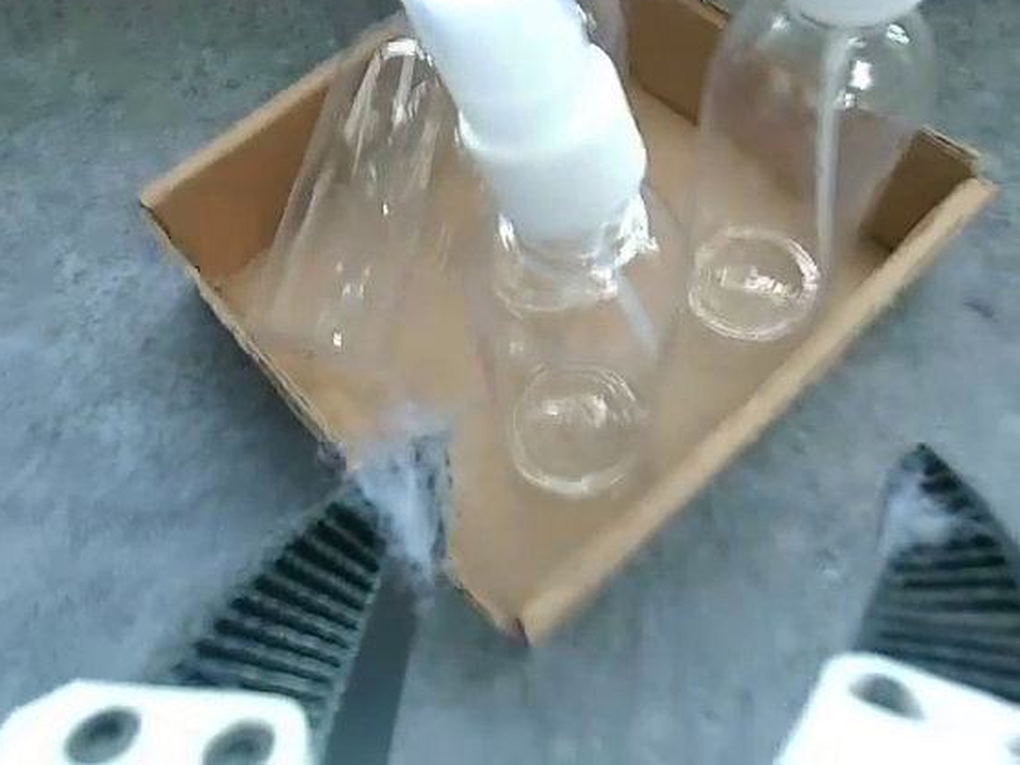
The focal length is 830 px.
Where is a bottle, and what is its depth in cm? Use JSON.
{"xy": [817, 99], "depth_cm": 15.8}
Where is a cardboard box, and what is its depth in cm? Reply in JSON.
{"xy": [532, 553], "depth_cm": 20.4}
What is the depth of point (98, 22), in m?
0.321
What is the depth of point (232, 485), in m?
0.226
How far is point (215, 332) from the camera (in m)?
0.249
